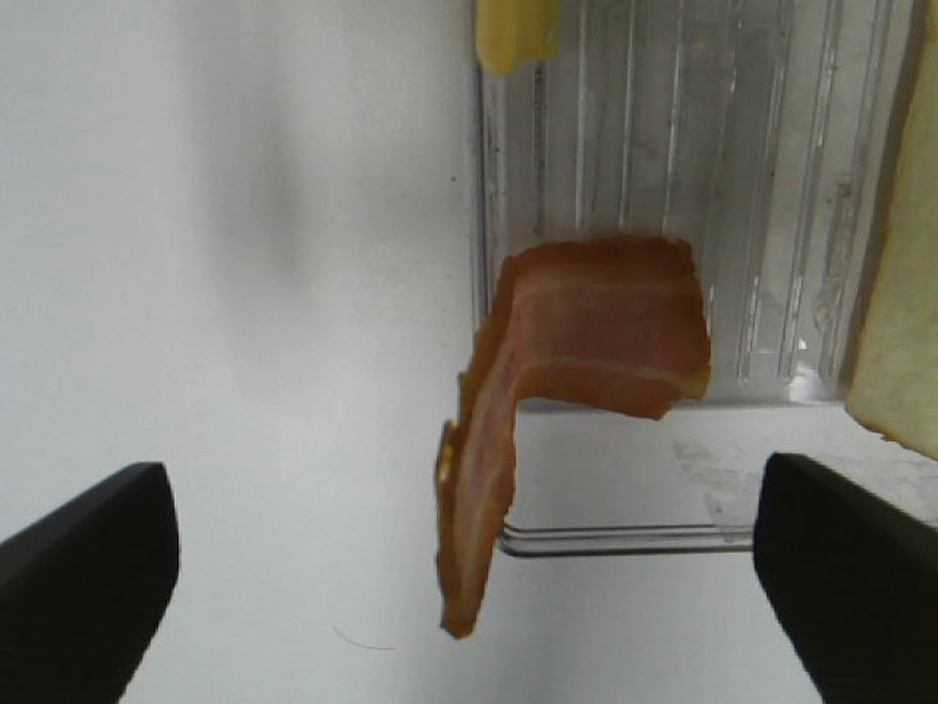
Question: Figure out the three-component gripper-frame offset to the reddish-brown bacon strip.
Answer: Go 3.4 centimeters right, 0.6 centimeters up and 7.0 centimeters forward.

